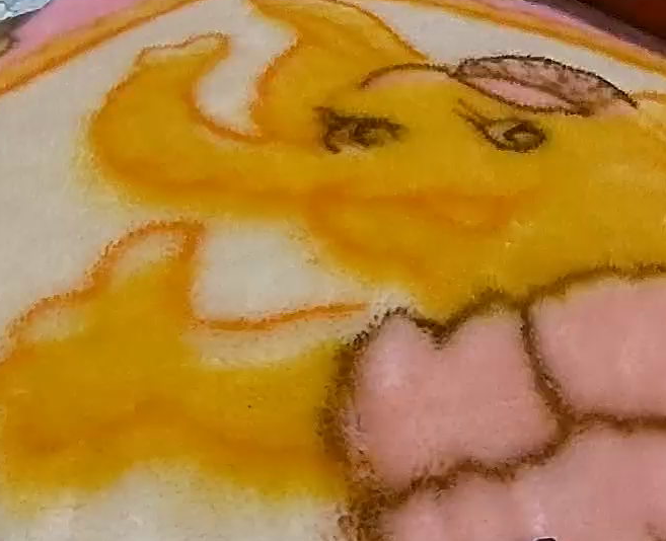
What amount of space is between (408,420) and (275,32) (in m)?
0.185

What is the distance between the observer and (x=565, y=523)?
10.8 centimetres

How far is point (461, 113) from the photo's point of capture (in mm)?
211

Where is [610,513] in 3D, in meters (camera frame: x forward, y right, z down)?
(0.111, 0.058, 0.046)

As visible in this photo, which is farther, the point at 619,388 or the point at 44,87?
the point at 44,87

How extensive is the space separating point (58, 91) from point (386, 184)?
125 mm

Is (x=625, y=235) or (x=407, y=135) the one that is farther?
(x=407, y=135)

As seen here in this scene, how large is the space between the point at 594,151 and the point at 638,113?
5.3 centimetres

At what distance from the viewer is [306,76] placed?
0.719 feet

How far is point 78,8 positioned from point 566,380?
0.269m

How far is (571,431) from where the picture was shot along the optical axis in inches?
4.86

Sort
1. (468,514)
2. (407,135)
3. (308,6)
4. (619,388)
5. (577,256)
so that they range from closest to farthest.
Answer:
(468,514) → (619,388) → (577,256) → (407,135) → (308,6)

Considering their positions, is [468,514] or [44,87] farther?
[44,87]

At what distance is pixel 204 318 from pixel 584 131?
0.523 feet

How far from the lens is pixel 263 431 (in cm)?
11.7

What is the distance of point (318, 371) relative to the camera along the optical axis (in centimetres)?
12.8

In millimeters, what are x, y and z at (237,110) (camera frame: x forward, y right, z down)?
(199, -30, -53)

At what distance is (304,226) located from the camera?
16.0cm

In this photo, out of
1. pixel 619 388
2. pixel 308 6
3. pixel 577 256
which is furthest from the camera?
pixel 308 6

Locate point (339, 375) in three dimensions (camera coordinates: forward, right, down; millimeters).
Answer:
(128, 1, 22)

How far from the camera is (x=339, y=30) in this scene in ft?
0.831

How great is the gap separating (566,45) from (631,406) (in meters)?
0.209

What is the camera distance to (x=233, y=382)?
0.124 m
